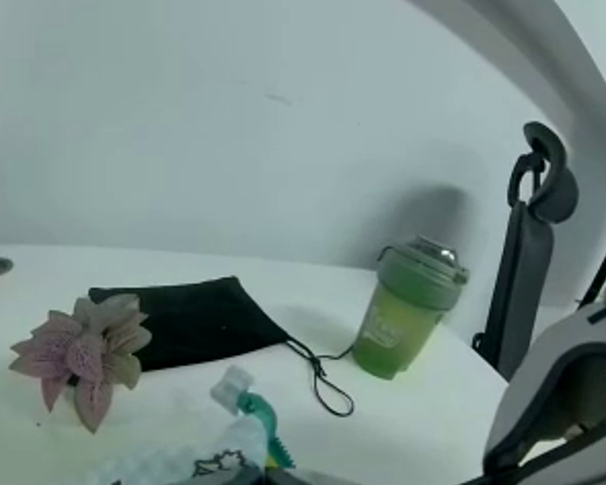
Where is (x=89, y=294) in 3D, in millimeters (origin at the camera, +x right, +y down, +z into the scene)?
(-241, 50, 299)

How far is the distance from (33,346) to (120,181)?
38.8 centimetres

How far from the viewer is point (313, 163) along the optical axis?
0.611 metres

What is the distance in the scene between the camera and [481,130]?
762 mm

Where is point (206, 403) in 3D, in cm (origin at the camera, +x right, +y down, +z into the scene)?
(-7.8, 13.0, 22.0)

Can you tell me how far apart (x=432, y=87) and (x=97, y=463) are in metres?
0.825

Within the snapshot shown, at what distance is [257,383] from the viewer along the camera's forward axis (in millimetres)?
262

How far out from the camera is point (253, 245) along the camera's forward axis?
23.49 inches

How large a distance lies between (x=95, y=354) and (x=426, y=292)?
11.02 inches

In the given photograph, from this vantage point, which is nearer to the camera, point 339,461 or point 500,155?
point 339,461

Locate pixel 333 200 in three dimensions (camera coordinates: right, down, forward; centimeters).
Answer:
(6.3, -8.7, 65.1)

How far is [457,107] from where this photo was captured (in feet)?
2.323

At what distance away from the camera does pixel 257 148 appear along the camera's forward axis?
558 mm

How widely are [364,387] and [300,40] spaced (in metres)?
0.558

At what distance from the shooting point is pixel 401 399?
0.297 metres

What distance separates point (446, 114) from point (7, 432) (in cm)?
89.2

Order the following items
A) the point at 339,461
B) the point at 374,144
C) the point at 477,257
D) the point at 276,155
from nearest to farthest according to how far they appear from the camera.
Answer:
the point at 339,461
the point at 276,155
the point at 374,144
the point at 477,257

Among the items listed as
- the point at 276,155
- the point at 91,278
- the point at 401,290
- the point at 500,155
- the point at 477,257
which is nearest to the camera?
the point at 401,290

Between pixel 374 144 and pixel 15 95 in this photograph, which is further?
pixel 374 144

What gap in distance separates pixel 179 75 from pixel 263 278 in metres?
0.357

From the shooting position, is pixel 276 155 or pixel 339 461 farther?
pixel 276 155

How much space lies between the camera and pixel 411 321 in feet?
0.998

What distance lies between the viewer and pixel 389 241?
0.745 metres
